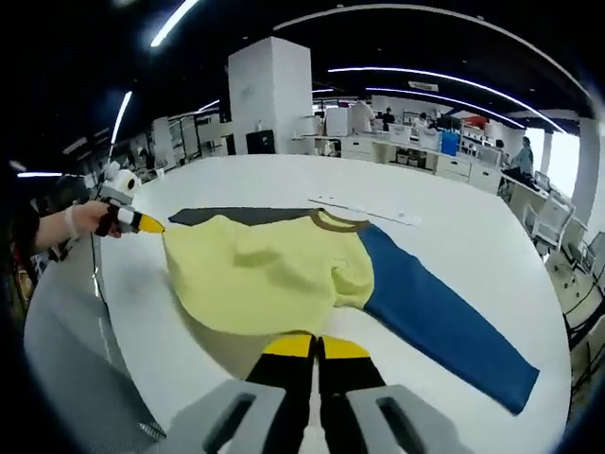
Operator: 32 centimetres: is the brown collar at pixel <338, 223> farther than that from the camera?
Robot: yes
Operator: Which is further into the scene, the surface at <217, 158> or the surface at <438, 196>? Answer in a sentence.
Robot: When the surface at <217, 158> and the surface at <438, 196> are compared by camera distance, the farther is the surface at <217, 158>.
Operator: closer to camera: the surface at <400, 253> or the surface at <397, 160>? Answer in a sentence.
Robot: Of the surface at <400, 253> and the surface at <397, 160>, the camera is closer to the surface at <400, 253>.
